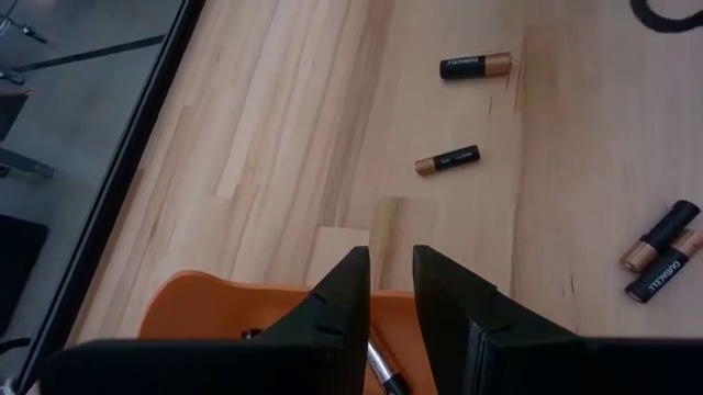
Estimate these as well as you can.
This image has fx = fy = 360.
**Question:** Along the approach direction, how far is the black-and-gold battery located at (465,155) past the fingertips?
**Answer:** 5.3 inches

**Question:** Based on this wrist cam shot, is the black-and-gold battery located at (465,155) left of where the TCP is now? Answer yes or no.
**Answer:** no

